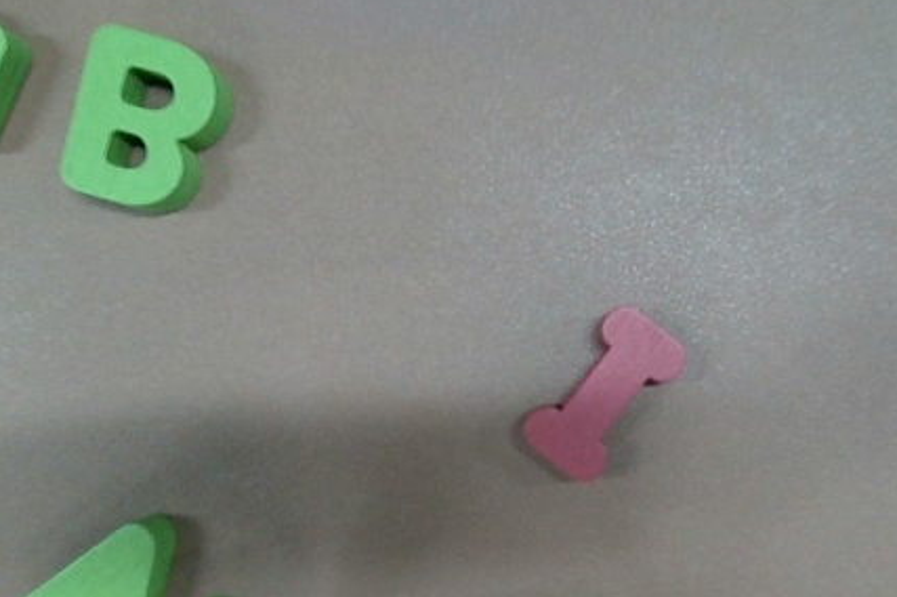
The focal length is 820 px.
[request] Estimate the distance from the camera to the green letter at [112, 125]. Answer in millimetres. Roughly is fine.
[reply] Approximately 147 mm
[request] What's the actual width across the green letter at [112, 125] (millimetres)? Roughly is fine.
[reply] Approximately 25 mm
